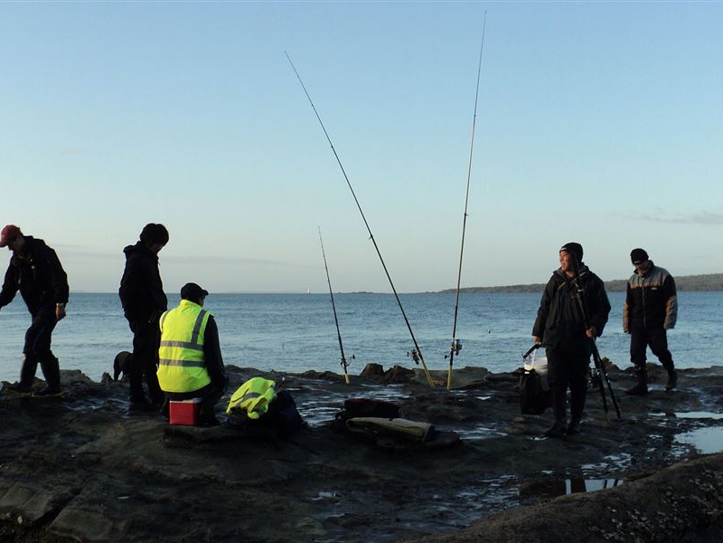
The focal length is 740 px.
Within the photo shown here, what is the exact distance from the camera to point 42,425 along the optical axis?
734cm

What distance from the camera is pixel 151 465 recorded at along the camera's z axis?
19.0 ft

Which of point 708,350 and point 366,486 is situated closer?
point 366,486

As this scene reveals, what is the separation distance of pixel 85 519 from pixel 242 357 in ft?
74.9

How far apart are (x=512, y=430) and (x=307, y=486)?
293 centimetres

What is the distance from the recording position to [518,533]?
3.93 metres

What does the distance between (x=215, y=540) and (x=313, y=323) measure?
49.2 metres

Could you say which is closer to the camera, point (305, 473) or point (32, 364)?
point (305, 473)

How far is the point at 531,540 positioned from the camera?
12.7 ft

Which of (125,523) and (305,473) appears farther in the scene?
(305,473)

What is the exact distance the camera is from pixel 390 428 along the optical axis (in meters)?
6.73

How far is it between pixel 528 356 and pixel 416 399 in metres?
1.94

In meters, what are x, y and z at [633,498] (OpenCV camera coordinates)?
(1.71, 1.43, 4.62)

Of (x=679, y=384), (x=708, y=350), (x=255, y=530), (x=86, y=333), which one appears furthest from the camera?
(x=86, y=333)

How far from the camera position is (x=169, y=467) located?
5771 millimetres

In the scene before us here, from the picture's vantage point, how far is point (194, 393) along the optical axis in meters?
6.47

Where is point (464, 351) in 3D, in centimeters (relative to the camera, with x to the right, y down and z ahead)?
(396, 306, 2816)

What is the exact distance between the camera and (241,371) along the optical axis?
13.0 metres

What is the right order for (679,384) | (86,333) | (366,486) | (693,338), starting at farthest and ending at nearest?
(86,333) > (693,338) > (679,384) > (366,486)

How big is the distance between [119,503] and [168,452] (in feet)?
3.62

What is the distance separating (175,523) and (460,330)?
38.5 metres

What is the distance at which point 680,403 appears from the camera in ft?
33.4

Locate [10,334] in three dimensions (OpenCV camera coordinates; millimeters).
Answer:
(-18051, 3236, 38387)
